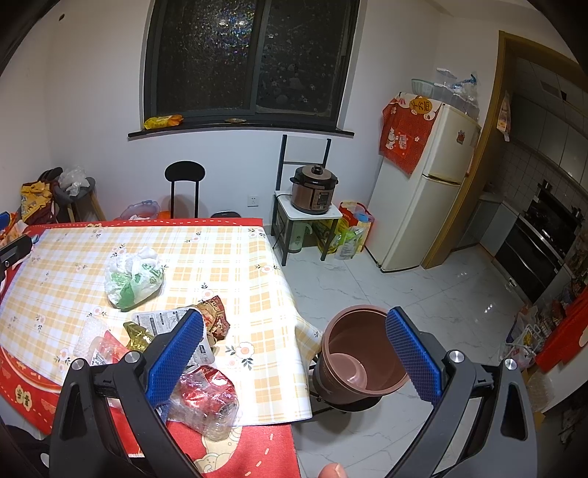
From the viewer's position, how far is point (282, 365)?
0.38 meters

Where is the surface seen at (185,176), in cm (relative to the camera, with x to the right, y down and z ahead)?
(-59.1, -37.7, 111.0)

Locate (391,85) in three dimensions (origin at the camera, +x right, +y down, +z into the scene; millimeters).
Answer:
(768, -1232, 1305)

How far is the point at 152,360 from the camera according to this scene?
0.07 metres

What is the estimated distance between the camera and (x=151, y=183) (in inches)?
51.30

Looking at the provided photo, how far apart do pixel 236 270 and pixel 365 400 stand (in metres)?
0.61

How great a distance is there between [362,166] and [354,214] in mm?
413

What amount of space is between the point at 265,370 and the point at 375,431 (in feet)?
3.13

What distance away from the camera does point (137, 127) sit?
3.377 feet

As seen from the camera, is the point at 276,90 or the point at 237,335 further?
the point at 276,90

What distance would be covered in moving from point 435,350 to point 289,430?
1.221 ft

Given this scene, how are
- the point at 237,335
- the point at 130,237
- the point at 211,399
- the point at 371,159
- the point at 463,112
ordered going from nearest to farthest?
the point at 211,399, the point at 237,335, the point at 130,237, the point at 463,112, the point at 371,159

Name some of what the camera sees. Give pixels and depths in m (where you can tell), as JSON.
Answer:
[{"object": "pressure cooker", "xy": [314, 189], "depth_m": 1.311}, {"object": "clear crumpled bottle", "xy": [206, 403]}, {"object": "brown bin", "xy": [362, 353], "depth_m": 0.654}, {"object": "black chair", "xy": [184, 171], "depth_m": 1.094}, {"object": "white fridge", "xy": [423, 191], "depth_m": 1.259}]

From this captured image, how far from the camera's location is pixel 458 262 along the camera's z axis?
2.01 meters

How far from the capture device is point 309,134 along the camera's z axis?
1468 mm

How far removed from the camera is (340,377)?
1.395ft

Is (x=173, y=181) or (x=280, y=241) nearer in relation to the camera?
(x=173, y=181)

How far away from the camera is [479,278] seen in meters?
1.86
